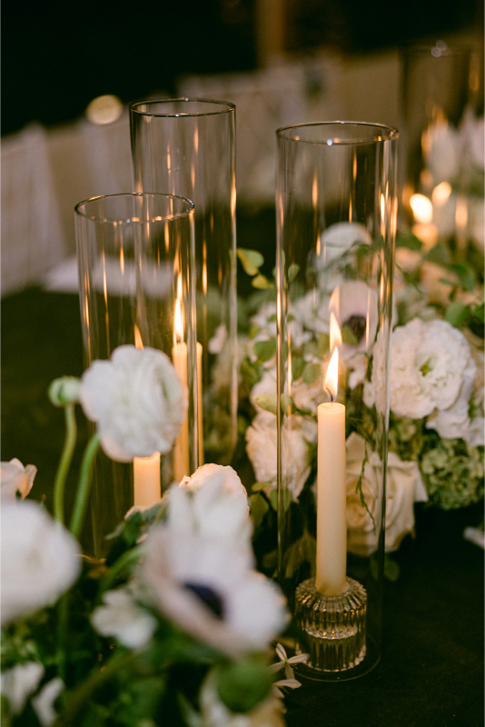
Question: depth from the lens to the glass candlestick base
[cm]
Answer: about 81.3 cm

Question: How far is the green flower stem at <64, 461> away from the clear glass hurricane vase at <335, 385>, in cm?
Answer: about 26.2 cm

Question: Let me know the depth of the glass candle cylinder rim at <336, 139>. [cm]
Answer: about 81.9 cm

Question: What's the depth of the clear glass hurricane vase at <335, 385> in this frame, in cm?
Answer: about 81.5 cm

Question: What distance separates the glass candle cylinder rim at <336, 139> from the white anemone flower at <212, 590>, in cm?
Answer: about 37.2 cm

